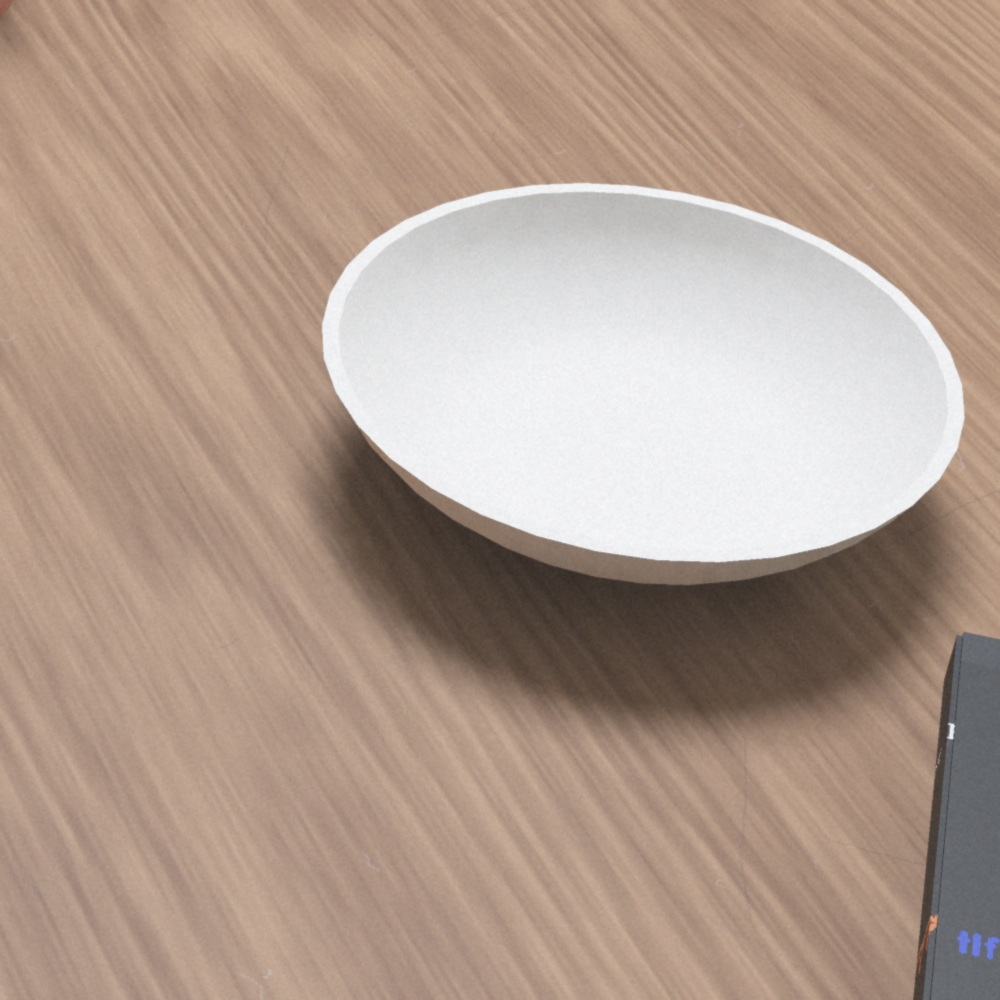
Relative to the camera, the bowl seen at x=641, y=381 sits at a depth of 54cm.
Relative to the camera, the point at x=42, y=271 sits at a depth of 55cm.
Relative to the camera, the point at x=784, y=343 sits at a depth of 54cm.
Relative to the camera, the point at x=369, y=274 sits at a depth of 52cm.
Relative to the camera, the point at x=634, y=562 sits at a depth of 46cm.
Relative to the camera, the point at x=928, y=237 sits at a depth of 60cm.
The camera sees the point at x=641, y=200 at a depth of 55cm.
